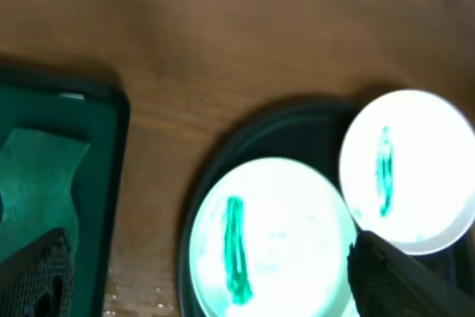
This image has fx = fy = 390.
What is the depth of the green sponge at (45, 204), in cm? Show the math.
Real span ≈ 6.0 cm
Edge pixels: (1, 197), (74, 210)
Span in pixels = sqrt((74 - 1)^2 + (210 - 197)^2) = 74 px
Depth = focal length * real span / span in pixels = 390 * 6.0 / 74 = 31.6 cm
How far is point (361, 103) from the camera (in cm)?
49.5
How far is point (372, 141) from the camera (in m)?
0.459
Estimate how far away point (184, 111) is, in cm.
41.9
